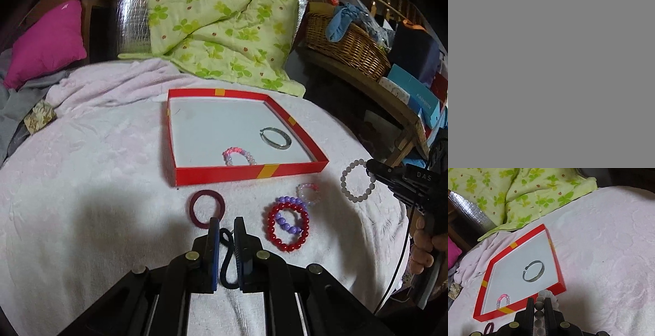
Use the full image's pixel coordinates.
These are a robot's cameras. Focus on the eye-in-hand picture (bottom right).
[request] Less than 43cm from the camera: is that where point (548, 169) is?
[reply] Nope
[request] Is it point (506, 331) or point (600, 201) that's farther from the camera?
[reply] Point (600, 201)
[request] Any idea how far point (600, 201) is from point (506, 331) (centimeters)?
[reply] 49.2cm
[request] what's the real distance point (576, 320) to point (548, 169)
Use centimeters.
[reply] 81.9cm
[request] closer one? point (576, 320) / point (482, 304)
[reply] Point (576, 320)
